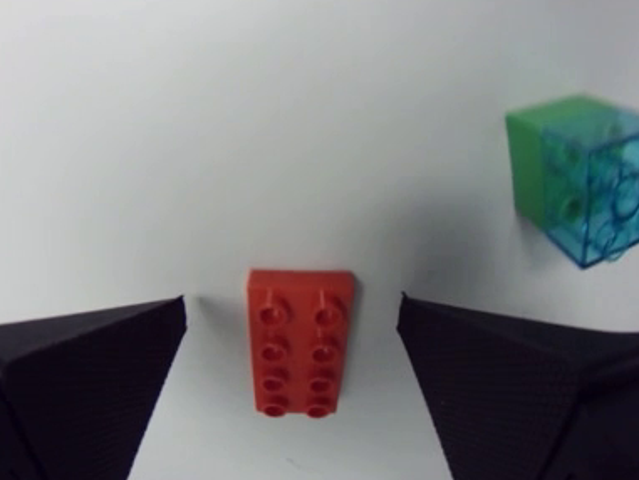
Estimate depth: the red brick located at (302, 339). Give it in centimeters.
11.6 cm.
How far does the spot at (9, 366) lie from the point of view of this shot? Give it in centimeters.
3.8 cm.
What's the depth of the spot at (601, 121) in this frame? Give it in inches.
2.9 in.
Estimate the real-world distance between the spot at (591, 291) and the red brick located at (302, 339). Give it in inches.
4.7 in.
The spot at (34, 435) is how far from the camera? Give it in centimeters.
4.1 cm.
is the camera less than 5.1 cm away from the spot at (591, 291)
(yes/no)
No.
